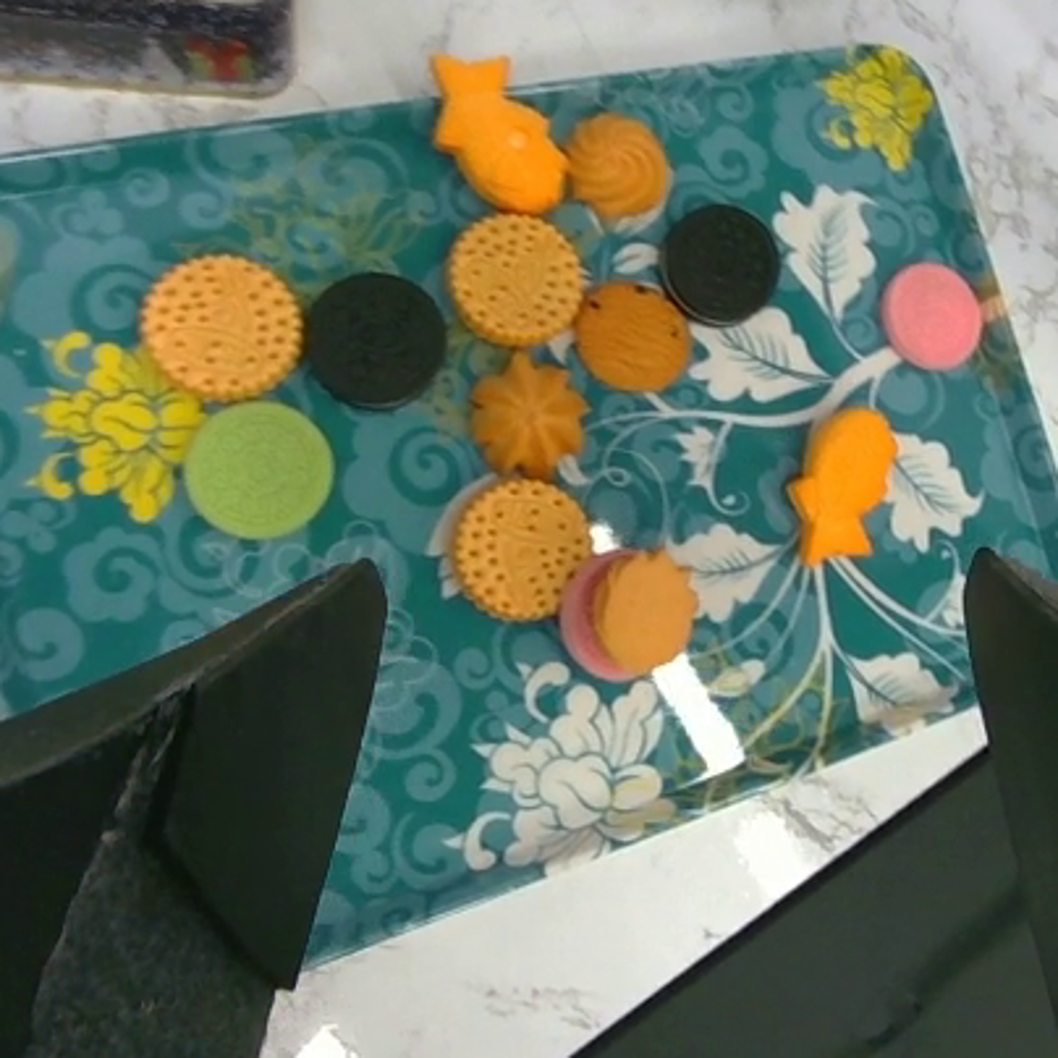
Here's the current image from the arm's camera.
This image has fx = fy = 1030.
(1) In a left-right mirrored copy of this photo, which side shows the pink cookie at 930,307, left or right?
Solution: Left.
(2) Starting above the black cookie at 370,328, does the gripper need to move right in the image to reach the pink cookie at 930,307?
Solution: Yes.
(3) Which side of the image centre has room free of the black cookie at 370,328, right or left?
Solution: Right.
